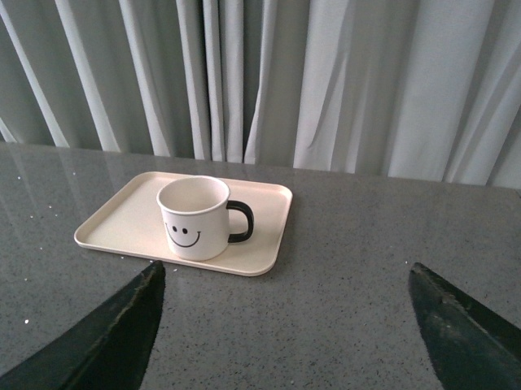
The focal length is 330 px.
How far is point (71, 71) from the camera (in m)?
0.696
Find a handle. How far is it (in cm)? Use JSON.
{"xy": [234, 205], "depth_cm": 42.7}
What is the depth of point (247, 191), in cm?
59.6
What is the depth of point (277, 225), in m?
0.509
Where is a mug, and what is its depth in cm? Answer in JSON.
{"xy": [194, 203], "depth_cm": 47.5}
